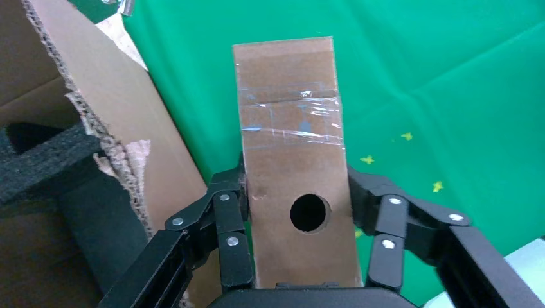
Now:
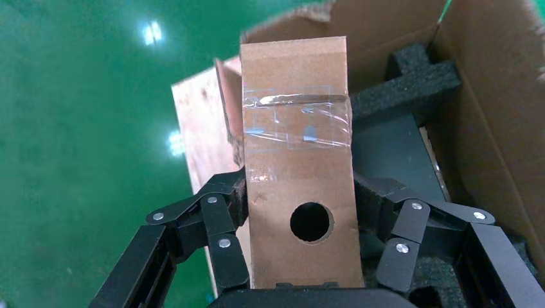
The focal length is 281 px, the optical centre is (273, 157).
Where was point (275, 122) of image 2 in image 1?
moved
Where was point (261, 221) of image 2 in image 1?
moved
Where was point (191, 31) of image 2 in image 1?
out of view
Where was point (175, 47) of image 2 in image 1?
out of view
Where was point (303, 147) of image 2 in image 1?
moved
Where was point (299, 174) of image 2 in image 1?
moved
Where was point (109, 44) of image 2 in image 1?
out of view
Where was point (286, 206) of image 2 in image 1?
moved
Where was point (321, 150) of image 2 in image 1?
moved
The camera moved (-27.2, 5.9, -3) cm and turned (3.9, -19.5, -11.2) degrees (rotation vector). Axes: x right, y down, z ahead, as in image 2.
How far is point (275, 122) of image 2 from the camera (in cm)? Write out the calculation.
Same point in image 1: it moved, so can't triangulate
Depth by eye ~ 13.9 cm
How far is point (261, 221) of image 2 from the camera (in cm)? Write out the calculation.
Same point in image 1: it moved, so can't triangulate
Depth by eye ~ 13.6 cm
